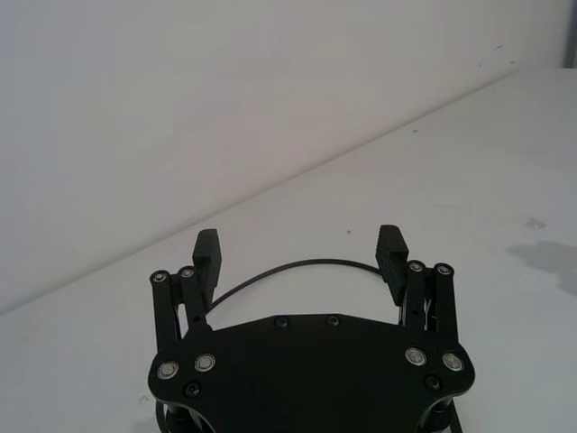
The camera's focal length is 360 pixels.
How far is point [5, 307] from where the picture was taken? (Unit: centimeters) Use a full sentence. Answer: The distance between the lens and point [5, 307] is 44.7 centimeters.
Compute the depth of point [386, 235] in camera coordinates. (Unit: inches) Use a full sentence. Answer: Relative to the camera, point [386, 235] sits at a depth of 6.5 inches.
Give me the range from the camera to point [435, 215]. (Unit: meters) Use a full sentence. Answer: From where the picture was taken, point [435, 215] is about 0.395 meters away.
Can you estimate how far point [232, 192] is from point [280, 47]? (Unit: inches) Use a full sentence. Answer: A string stretched from point [280, 47] to point [232, 192] would measure 8.4 inches.
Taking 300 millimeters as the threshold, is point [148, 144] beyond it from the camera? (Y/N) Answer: Y
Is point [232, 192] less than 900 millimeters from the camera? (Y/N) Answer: Y
